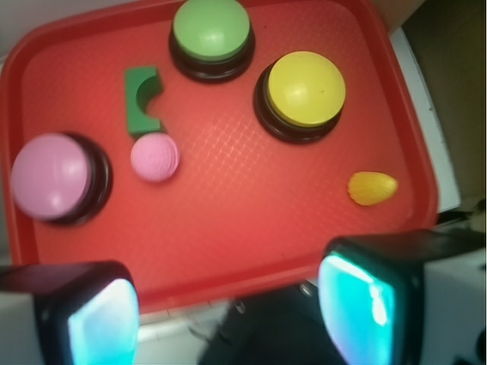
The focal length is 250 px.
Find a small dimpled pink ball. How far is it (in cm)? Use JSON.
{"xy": [155, 157], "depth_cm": 20.4}
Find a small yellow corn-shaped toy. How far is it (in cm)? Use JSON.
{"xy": [373, 188], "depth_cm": 22.2}
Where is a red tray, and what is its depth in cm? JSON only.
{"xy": [251, 220], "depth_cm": 23.9}
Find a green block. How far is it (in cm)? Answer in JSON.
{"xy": [142, 98], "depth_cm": 23.2}
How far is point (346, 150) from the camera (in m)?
0.252
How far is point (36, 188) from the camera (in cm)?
20.1
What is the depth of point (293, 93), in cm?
21.7
